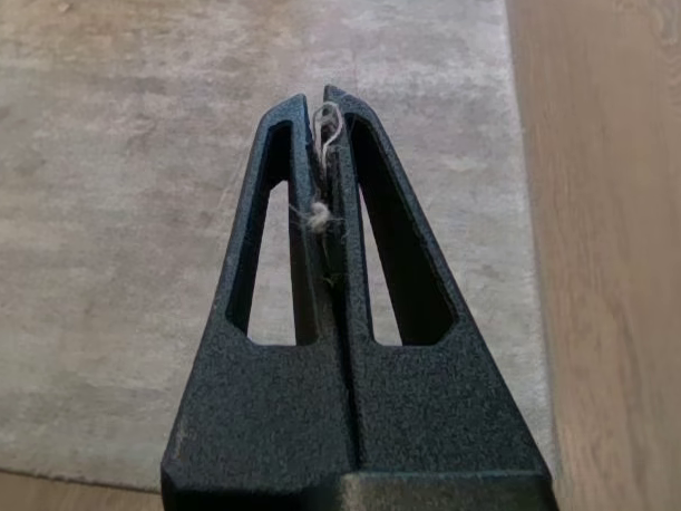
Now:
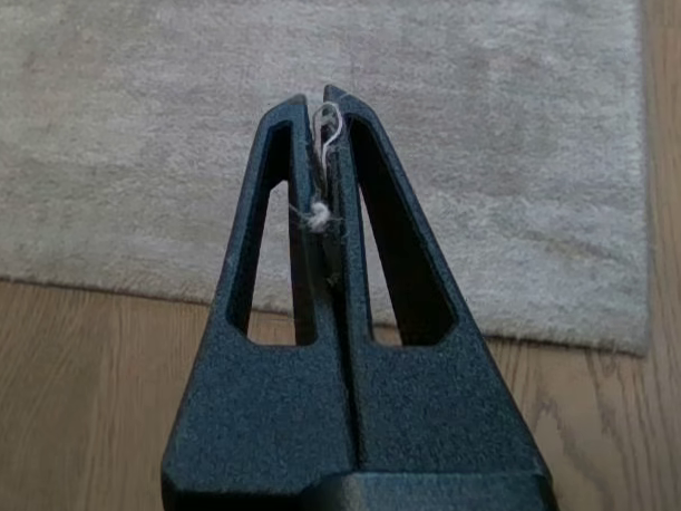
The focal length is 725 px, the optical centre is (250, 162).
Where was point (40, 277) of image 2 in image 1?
[87, 478]
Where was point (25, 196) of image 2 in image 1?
[79, 413]
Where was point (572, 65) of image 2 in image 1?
[489, 316]
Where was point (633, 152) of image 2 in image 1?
[538, 382]
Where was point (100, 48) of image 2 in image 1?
[141, 300]
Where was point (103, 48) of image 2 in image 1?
[143, 300]
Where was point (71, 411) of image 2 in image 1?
out of view
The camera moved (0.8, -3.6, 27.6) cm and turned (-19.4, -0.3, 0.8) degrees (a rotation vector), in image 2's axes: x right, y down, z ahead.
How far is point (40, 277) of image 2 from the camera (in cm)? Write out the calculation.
Match in image 1: (87, 478)
Lens distortion: small
With the camera's turn undone = (87, 478) rotated by (19.4, 0.3, -0.8) degrees = (107, 216)
Disparity in x = 107 − 40 = 67 px
Pixels from centre = 107 − 250 = -143 px
Depth = (focal length × move right − pixels from centre × move ahead) / disparity = (725 × 0.8 − (-143) × 27.6) / 67 = (580 − (-3946.8)) / 67 = 4526.8 / 67 = 67.6 cm
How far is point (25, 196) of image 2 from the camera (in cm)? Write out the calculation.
Match in image 1: (79, 413)
Lens distortion: small
With the camera's turn undone = (79, 413) rotated by (19.4, 0.3, -0.8) degrees = (94, 160)
Disparity in x = 94 − 25 = 69 px
Pixels from centre = 94 − 250 = -156 px
Depth = (focal length × move right − pixels from centre × move ahead) / disparity = (725 × 0.8 − (-156) × 27.6) / 69 = (580 − (-4305.6)) / 69 = 4885.6 / 69 = 70.8 cm
